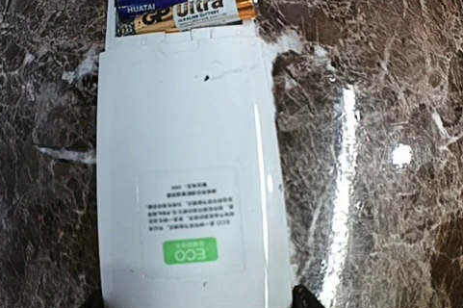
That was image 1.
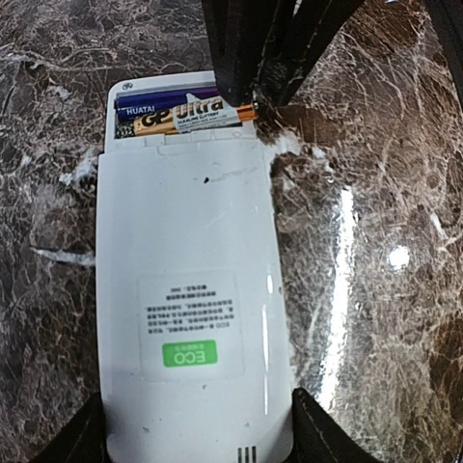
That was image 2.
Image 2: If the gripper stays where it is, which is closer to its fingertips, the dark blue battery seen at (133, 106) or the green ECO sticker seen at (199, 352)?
green ECO sticker
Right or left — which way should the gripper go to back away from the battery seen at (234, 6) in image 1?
left
